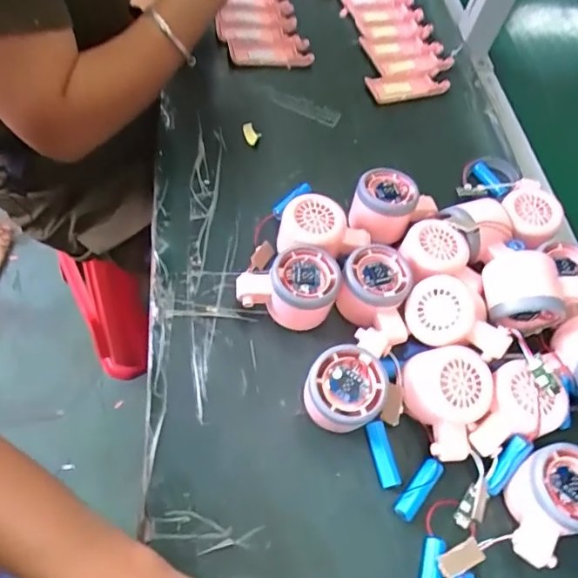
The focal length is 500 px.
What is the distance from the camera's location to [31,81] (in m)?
0.429

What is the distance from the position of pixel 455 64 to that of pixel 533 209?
258 millimetres

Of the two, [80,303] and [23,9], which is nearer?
[23,9]

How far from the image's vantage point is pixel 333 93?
23.53 inches

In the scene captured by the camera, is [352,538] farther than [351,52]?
No

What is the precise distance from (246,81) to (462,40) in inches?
11.33

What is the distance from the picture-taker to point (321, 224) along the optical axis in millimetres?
435

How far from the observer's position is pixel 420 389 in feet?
1.242

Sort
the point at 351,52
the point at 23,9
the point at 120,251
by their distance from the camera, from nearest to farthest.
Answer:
the point at 23,9 < the point at 351,52 < the point at 120,251

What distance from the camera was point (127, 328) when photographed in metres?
1.116

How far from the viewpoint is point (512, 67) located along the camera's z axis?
0.752 meters

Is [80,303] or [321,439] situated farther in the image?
[80,303]

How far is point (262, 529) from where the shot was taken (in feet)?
1.171

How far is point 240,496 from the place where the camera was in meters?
0.365

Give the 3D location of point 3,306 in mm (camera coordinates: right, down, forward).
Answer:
(-686, 43, 1200)

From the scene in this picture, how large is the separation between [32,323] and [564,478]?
3.936 ft

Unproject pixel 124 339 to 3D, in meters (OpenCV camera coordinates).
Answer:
(-0.370, 0.114, 1.123)

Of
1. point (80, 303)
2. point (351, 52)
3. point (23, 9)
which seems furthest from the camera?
point (80, 303)

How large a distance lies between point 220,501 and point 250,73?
1.533 ft

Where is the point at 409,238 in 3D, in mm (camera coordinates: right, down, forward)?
(110, -46, 456)

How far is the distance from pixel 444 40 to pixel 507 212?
292 millimetres

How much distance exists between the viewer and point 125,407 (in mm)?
1104

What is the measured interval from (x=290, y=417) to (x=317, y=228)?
0.526ft
